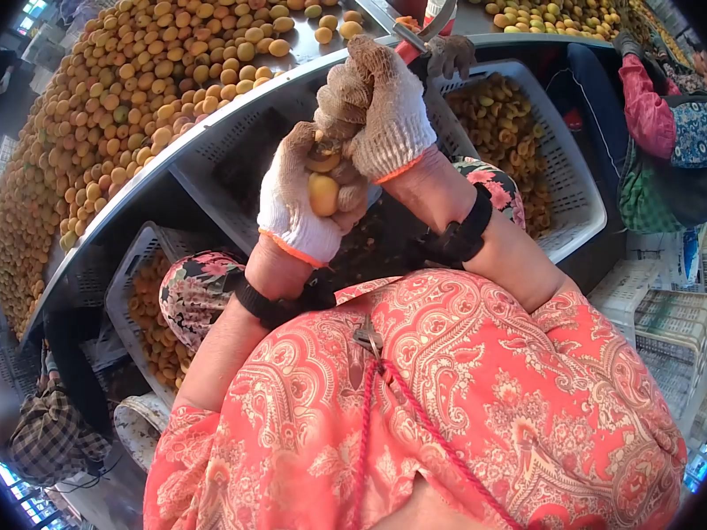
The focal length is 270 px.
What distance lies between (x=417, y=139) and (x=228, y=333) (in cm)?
23.0

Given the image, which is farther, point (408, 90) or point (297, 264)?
point (297, 264)

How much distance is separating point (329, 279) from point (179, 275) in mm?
479

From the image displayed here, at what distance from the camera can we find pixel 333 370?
0.168m

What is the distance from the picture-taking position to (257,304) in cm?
22.3

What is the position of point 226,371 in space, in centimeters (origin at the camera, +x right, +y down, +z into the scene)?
(-11.6, 9.9, 21.7)

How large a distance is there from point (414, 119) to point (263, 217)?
0.477 ft

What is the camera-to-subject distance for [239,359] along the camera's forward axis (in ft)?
0.717

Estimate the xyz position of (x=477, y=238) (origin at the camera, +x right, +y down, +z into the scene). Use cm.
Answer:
(10.5, -2.2, 21.2)

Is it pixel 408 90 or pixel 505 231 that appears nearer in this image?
pixel 408 90

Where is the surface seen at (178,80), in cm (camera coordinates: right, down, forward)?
(-39.7, -42.1, 41.0)

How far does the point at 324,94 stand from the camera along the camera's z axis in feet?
0.629

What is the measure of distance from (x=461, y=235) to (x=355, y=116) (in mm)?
130

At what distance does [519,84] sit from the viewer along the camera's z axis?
21.36 inches

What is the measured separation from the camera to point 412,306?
0.661 ft

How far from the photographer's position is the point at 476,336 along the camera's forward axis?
0.525 ft

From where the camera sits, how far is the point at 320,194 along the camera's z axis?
21.8 centimetres

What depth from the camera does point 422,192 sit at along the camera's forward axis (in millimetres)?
207

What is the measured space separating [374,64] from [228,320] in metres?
0.249

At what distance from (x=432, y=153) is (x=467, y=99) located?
23.63 inches
